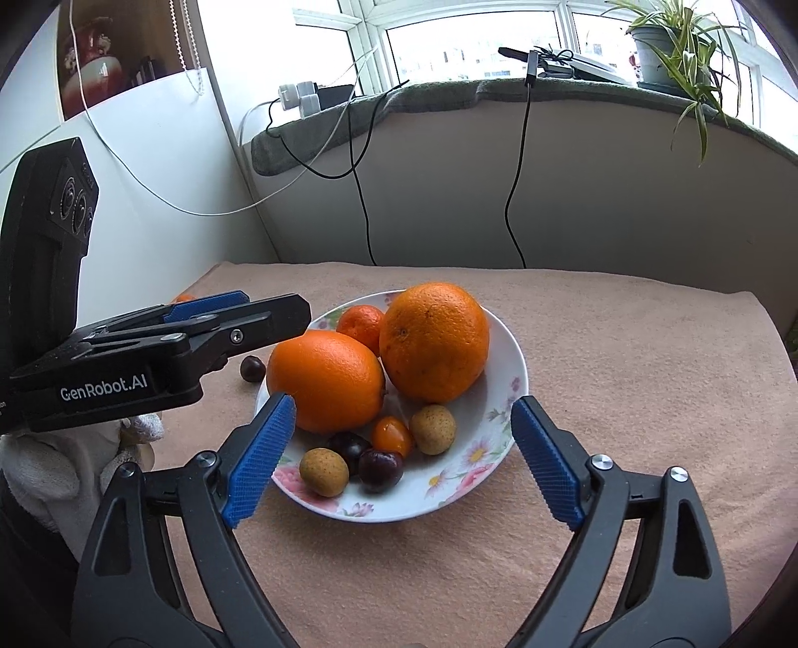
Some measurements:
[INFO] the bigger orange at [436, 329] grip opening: 0.064 m
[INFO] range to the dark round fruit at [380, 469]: 0.140 m
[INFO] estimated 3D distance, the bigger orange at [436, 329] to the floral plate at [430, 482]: 0.081 m
